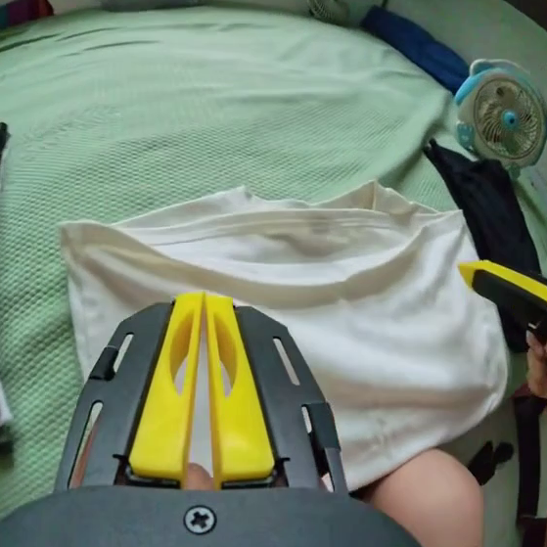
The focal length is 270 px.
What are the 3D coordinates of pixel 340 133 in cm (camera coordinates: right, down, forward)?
(11.8, -23.0, 42.9)

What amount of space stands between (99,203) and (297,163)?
246 mm

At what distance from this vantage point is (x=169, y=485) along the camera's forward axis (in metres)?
0.050

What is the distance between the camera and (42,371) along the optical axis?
6.40 inches

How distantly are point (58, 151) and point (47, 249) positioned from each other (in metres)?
0.156

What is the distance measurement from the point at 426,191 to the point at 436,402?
31.6 cm

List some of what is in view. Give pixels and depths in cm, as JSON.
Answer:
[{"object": "green bed", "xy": [192, 100], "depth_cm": 36.4}, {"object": "white t-shirt", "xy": [319, 305], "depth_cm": 26.3}]

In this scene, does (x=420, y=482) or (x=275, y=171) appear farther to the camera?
(x=275, y=171)

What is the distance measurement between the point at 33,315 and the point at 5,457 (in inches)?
5.30

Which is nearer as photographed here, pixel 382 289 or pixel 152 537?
pixel 152 537

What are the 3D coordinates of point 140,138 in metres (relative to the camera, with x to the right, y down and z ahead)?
(-0.156, -0.176, 0.297)

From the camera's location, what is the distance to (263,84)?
17.47 inches

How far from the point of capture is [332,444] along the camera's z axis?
0.224 ft

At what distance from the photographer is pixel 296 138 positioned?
1.258 feet

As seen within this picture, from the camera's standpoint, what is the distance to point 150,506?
1.49 inches

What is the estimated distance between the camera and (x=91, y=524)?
3.0cm

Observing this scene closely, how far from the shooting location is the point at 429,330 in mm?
294

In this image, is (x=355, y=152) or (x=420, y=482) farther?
(x=355, y=152)
